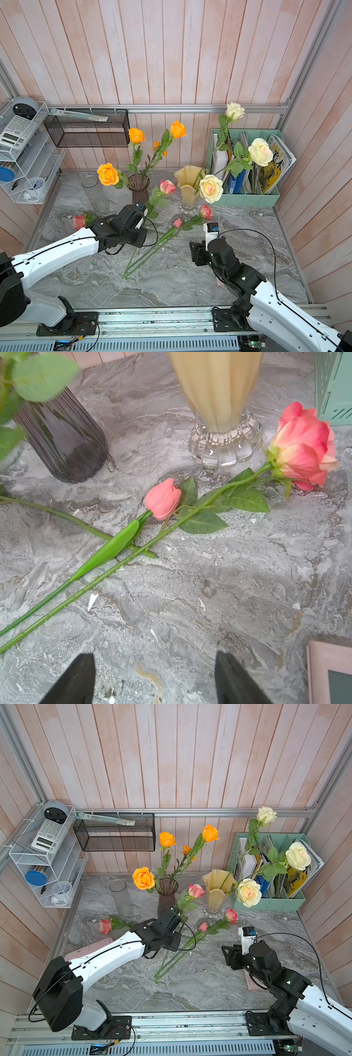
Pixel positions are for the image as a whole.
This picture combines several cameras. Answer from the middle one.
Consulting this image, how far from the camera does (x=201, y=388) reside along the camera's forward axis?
0.23 m

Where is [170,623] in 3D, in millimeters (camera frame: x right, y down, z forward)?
(-6, 90, 231)

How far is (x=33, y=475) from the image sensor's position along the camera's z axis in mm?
411

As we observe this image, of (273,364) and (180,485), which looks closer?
(180,485)

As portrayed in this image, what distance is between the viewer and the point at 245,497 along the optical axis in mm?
225

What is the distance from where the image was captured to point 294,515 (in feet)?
0.82

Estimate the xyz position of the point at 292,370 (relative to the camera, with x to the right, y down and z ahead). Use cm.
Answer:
(16.6, -21.1, 35.4)

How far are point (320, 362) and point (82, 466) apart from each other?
0.34m

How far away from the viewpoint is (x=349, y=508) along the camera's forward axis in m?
0.24

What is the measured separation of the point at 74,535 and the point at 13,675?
0.17 m

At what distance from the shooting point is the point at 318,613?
0.21 meters

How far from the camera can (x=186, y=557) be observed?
26.1 cm

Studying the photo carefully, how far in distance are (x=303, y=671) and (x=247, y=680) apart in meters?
0.15

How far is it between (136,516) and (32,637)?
0.19 m

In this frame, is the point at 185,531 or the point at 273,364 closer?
the point at 185,531

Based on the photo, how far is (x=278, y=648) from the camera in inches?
7.90

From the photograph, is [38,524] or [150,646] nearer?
[150,646]
